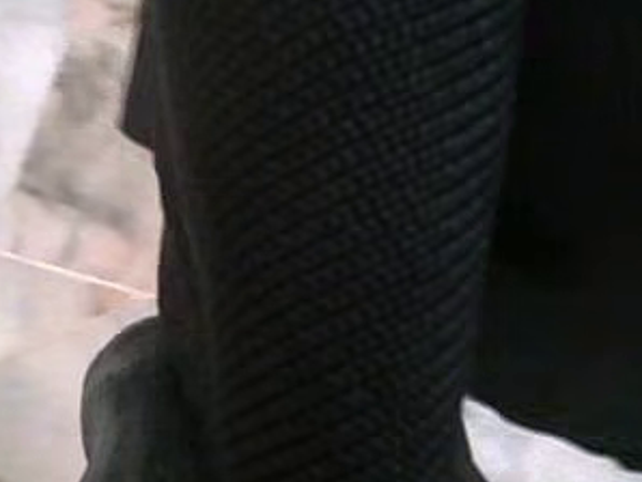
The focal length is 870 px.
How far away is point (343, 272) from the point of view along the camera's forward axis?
5.5cm

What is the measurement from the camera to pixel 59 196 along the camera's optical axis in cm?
95.4

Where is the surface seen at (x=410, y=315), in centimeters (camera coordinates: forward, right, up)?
(5.6, 0.5, -0.5)

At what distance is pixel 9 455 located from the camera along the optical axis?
79.9 cm

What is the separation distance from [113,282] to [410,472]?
874 millimetres

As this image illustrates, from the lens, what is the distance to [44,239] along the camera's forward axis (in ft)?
3.03

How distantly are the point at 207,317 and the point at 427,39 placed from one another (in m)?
0.02

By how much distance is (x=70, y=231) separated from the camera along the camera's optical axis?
932 millimetres

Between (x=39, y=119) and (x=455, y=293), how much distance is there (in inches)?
40.35

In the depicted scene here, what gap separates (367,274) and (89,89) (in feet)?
3.40

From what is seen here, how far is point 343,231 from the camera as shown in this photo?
0.180 ft

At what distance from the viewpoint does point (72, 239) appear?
92.5 centimetres

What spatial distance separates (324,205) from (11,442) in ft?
2.74

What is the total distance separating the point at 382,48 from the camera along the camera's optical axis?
55 mm

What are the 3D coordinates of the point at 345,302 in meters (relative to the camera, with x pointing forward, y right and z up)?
(0.055, 0.001, -0.004)

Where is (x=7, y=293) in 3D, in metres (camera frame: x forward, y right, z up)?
(0.891, -0.336, -0.055)

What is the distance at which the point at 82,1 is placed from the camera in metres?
1.11
